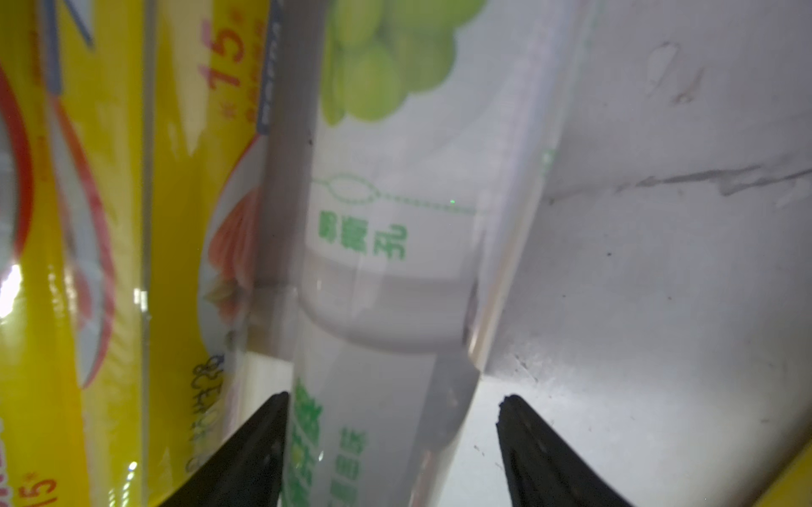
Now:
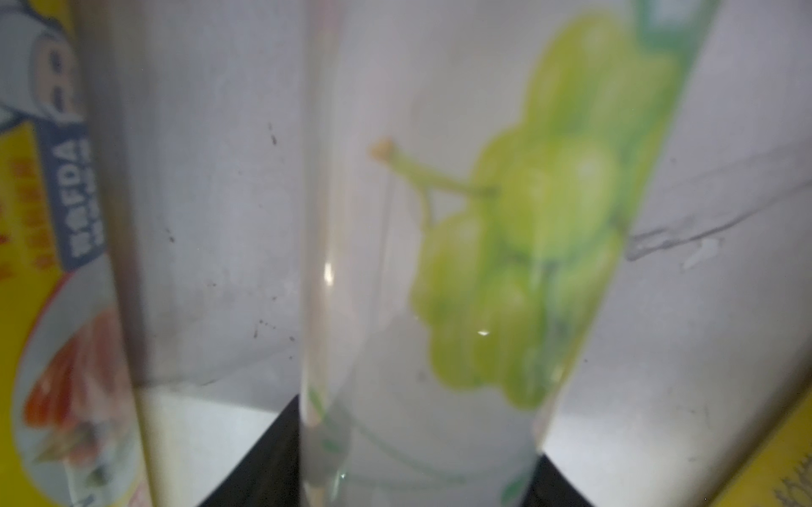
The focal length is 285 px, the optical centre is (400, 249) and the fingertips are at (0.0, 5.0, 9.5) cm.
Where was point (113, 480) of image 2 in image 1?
[235, 351]
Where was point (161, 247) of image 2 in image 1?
[300, 148]
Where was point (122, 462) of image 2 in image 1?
[242, 338]
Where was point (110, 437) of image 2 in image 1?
[242, 306]
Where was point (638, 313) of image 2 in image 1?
[728, 251]
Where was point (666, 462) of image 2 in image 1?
[739, 422]
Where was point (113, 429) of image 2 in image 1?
[243, 302]
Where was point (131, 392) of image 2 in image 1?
[252, 286]
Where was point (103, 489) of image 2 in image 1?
[229, 354]
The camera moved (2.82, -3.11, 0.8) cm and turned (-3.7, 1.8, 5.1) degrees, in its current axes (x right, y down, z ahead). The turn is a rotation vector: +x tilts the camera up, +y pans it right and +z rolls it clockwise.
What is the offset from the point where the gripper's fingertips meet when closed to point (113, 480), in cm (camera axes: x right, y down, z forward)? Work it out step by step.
Match in image 1: (235, 351)
Lens distortion: small
Without the rotation = (235, 351) rotated by (3.7, -1.8, -5.1) degrees = (236, 347)
Parallax in y = 347 − 480 = -133 px
Pixels from centre = 347 − 249 = 98 px
Depth = (focal length × move down − pixels from centre × move ahead) ÷ parallax = (285 × (-3.11) − 98 × 0.8) ÷ (-133) = (-886.35 − 78.4) ÷ (-133) = -964.75 ÷ (-133) = 7.3 cm
Right of the camera ≈ -7.4 cm
Down from the camera ≈ 5.5 cm
From the fingertips = (right, down, depth) − fingertips = (-7.4, 5.5, 7.3) − (0.0, 5.0, 9.5) = (-7.4, 0.5, -2.2) cm
Between the fingers? no
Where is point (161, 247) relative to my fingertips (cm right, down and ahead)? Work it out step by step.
Match in image 1: (300, 148)
Lens distortion: small
Without the rotation = (300, 148) rotated by (3.7, -1.8, -5.1) degrees = (277, 136)
Parallax in x = 277 − 161 = 116 px
Pixels from centre = 277 − 400 = -123 px
Depth = (focal length × move right − pixels from centre × move ahead) ÷ parallax = (285 × 2.82 − (-123) × 0.8) ÷ 116 = (803.7 − (-98.4)) ÷ 116 = 902.1 ÷ 116 = 7.8 cm
Right of the camera = (x − centre x) × depth ÷ focal length = (161 − 400) × 7.8 ÷ 285 = -6.5 cm
Down from the camera = (y − centre y) × depth ÷ focal length = (247 − 249) × 7.8 ÷ 285 = -0.1 cm
From the fingertips = (right, down, depth) − fingertips = (-6.5, -0.1, 7.8) − (0.0, 5.0, 9.5) = (-6.5, -5.1, -1.7) cm
Between the fingers? no
